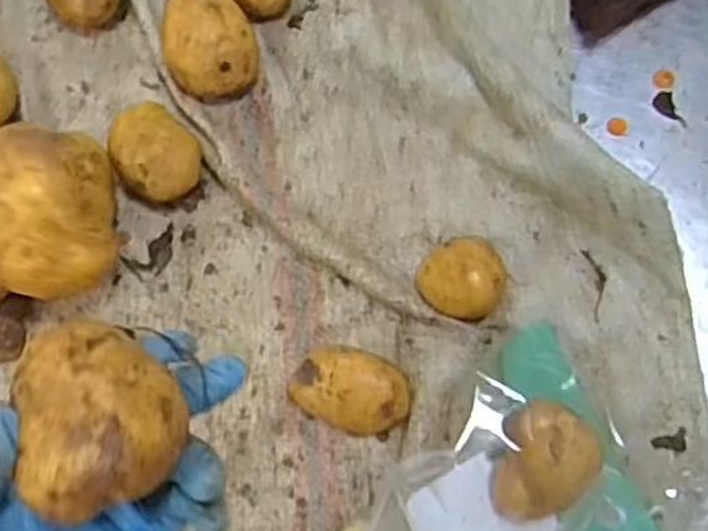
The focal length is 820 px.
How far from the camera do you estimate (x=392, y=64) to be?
50.8 centimetres

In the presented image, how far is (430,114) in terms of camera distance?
0.516 meters

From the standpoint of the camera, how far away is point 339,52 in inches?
20.67

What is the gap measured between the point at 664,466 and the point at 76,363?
33.7 centimetres

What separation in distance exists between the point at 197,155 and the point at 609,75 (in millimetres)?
266

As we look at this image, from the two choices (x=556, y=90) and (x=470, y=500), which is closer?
(x=470, y=500)

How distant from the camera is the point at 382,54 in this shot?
511 millimetres

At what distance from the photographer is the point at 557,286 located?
48.4cm

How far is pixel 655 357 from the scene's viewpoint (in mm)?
475

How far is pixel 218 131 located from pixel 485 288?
192mm

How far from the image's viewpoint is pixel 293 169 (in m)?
0.521

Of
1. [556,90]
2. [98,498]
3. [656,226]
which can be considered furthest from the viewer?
[556,90]

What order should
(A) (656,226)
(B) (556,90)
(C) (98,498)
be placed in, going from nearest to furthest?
(C) (98,498), (A) (656,226), (B) (556,90)

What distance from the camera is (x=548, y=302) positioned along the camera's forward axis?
0.476m

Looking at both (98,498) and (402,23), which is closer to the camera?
(98,498)

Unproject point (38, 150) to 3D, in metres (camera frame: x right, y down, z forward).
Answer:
(-0.171, -0.063, 0.464)

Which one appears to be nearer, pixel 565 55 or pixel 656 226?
pixel 656 226

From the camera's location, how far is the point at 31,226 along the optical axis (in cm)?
45.6

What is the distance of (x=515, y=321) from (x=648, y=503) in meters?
0.129

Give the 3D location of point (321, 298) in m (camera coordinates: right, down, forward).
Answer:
(-0.019, 0.020, 0.500)

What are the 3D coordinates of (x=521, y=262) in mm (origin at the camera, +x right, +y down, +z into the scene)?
(102, -2, 493)

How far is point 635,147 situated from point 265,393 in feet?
0.904

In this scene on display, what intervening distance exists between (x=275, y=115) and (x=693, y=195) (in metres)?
0.270
